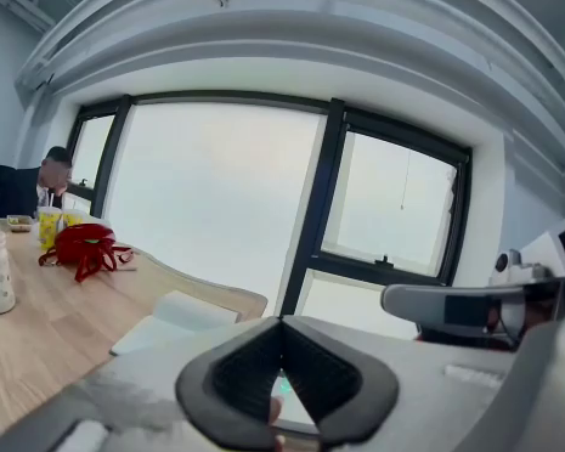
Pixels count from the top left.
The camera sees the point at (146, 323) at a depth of 13 in.
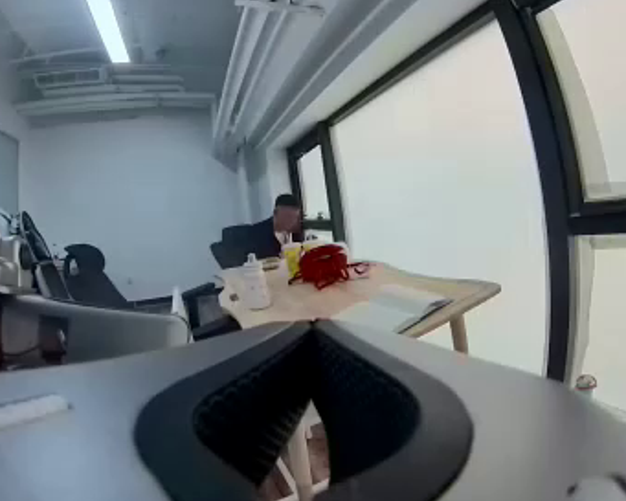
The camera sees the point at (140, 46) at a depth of 91 in.
